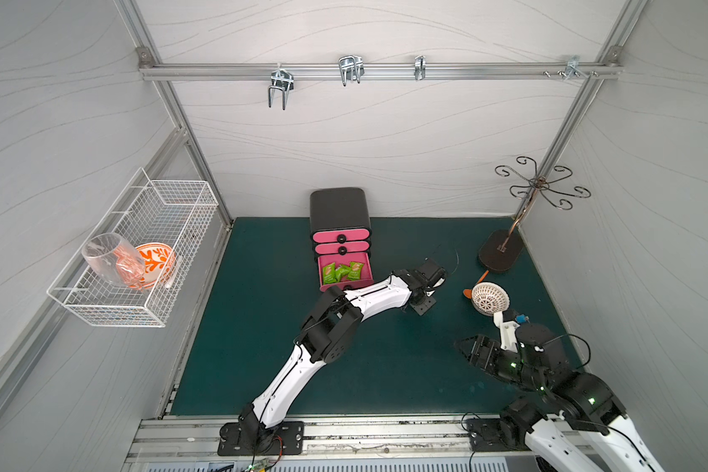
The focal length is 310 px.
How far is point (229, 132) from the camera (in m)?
0.983
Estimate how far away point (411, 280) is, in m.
0.747
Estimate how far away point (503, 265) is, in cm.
108.4
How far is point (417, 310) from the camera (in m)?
0.901
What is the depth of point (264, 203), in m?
1.220
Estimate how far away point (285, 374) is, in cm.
62.4
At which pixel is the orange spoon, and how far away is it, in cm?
(467, 292), 101.1 cm
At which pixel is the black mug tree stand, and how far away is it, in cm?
(501, 249), 112.2 cm
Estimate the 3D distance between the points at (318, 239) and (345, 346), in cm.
44.2
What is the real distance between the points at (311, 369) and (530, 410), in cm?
48.4
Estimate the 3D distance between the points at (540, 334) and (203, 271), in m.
1.063
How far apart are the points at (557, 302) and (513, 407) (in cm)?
52.9
